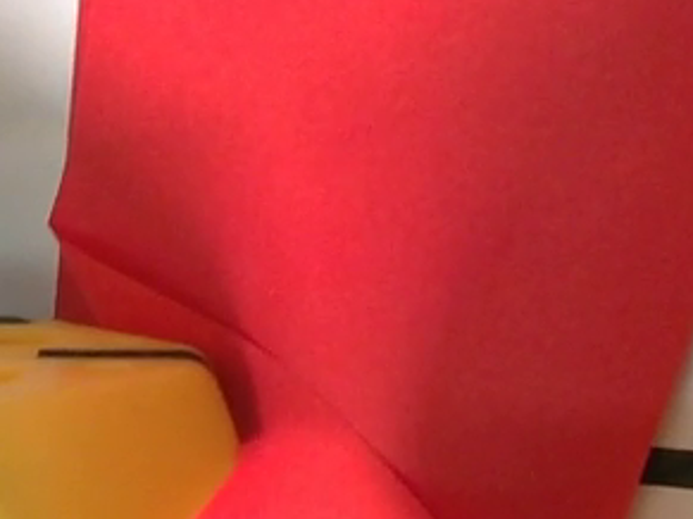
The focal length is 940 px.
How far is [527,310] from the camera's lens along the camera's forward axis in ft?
0.320

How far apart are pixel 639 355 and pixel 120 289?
0.259ft

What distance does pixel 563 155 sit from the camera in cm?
9.2

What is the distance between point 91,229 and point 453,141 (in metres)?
0.065

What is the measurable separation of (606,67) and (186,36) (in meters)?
0.058

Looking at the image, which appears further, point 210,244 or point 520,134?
point 210,244

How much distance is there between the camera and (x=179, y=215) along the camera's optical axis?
0.421 feet

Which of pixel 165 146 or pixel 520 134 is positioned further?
pixel 165 146

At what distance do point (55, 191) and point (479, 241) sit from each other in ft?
0.251

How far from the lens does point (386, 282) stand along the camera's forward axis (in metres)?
0.109

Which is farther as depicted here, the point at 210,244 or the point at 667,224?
the point at 210,244

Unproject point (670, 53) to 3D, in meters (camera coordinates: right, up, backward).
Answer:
(0.029, 0.018, -0.083)

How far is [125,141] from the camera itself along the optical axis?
0.133m

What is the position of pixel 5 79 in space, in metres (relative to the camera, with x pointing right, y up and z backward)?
(-0.054, 0.029, -0.151)

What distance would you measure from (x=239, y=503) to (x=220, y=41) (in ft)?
0.206

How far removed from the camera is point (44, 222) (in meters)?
0.151

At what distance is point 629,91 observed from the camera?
86mm

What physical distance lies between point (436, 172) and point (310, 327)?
0.090 ft

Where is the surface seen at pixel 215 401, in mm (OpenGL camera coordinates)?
(-17, -18, -123)

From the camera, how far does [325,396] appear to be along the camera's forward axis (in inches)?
4.62

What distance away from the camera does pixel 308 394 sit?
0.119 m
